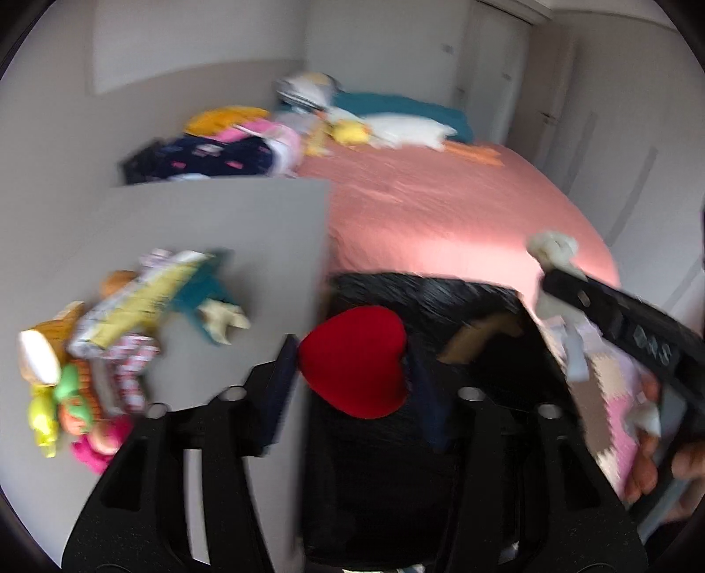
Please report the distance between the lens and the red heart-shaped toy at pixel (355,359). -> around 10.4 cm
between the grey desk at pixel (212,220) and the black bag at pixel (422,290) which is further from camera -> the black bag
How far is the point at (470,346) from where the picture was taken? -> around 50.7 cm
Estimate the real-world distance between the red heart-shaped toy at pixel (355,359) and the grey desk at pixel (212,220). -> around 30.0 cm
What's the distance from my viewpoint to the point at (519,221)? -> around 98.9 cm
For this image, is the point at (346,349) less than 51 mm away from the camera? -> no
